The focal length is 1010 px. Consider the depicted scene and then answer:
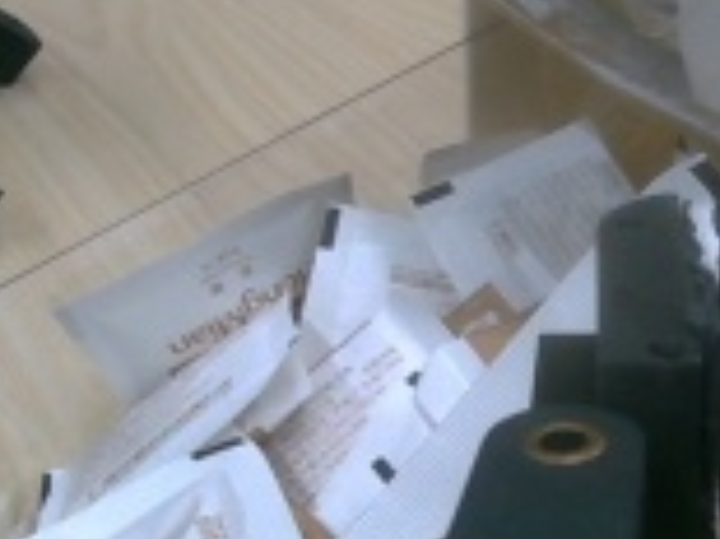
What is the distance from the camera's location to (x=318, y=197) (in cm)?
24.1

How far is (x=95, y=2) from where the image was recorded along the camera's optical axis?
452 millimetres

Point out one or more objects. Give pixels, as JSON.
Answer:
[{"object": "thin white sachet", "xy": [694, 183]}]

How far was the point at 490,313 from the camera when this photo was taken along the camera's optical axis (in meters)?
0.214

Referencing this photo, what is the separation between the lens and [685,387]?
7.3 cm

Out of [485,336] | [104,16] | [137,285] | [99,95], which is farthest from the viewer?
[104,16]

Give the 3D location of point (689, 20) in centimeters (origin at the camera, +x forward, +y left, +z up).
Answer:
(16.3, -5.6, 4.2)

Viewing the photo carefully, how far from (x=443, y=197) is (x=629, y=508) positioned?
18.4cm

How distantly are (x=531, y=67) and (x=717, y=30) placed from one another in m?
0.102

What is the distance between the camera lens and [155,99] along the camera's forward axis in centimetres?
39.2

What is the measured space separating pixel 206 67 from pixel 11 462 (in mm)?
198

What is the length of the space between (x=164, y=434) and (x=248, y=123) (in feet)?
0.589

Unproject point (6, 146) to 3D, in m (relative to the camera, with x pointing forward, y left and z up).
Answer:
(0.377, 0.115, 0.043)

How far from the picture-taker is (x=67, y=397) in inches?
9.78

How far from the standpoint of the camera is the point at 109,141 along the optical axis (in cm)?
37.4

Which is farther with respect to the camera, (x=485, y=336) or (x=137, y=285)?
(x=137, y=285)

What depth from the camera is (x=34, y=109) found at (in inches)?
15.50
